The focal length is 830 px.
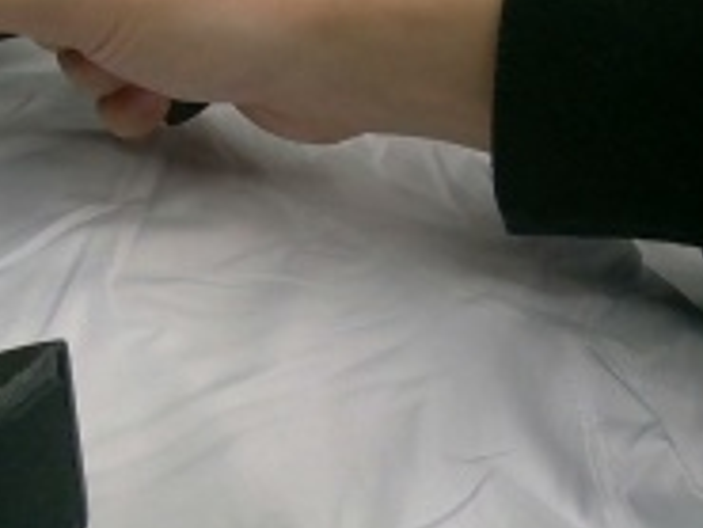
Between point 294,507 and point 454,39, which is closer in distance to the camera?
point 294,507

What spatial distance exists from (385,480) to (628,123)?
0.344 ft

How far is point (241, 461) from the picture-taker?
0.627 ft

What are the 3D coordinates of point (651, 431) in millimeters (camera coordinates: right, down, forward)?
(78, 43, 206)

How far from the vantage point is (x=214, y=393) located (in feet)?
0.68

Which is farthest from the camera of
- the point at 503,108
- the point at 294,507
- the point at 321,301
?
the point at 321,301

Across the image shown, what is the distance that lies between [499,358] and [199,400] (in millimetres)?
82

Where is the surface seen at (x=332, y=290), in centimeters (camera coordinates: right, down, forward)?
(-0.5, 0.8, 24.1)

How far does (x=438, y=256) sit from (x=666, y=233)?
0.237ft

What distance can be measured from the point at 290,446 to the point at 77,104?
16.3cm

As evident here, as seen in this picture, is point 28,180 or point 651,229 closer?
point 651,229

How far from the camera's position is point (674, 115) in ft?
0.65

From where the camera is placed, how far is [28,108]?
29.2cm

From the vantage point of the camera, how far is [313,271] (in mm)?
246

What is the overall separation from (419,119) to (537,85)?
0.115 feet

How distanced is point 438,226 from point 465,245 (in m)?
0.01

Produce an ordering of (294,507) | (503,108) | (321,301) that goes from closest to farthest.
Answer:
(294,507)
(503,108)
(321,301)

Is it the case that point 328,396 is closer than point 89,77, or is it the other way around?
point 328,396

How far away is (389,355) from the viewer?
0.22 meters

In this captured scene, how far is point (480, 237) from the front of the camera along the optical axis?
0.880ft

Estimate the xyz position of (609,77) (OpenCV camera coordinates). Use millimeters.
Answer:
(63, -45, 200)

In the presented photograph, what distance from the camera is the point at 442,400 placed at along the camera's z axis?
213 millimetres

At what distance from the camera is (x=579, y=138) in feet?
0.67
